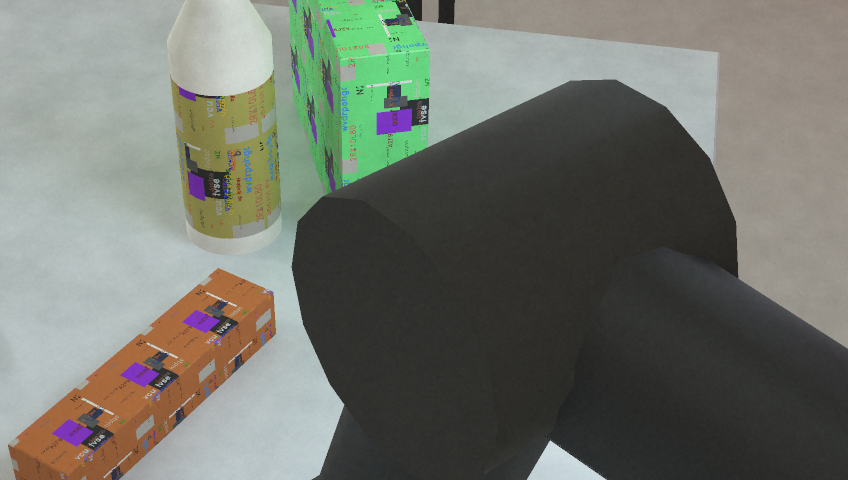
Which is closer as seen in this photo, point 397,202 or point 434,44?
point 397,202

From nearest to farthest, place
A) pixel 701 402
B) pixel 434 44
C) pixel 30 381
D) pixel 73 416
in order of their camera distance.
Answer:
pixel 701 402
pixel 73 416
pixel 30 381
pixel 434 44

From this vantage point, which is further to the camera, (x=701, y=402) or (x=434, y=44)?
(x=434, y=44)

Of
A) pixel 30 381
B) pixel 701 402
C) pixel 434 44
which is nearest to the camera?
pixel 701 402

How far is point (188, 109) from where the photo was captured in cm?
95.7

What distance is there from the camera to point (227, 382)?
92.1cm

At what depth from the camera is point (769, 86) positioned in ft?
7.818

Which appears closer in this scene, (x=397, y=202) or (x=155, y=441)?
(x=397, y=202)

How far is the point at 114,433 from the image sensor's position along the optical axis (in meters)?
0.831

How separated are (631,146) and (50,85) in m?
0.850

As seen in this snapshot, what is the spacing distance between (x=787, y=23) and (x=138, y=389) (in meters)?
1.941

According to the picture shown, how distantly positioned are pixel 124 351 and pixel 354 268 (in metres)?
0.481

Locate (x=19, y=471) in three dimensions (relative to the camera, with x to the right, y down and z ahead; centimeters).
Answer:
(-23.5, 13.5, 83.3)

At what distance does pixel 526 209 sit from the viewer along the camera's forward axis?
422 millimetres

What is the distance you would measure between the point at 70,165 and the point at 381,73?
304 mm

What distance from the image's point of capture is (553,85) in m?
1.216

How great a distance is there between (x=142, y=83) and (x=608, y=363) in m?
0.854

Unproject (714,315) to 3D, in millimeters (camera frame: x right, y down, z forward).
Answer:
(86, 22, 424)

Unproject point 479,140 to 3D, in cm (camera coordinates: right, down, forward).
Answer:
(1.7, -3.1, 44.7)

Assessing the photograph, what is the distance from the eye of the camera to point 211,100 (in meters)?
0.946

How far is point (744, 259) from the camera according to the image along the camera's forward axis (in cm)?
201.3

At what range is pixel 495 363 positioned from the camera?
402mm

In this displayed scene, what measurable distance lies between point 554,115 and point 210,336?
486mm
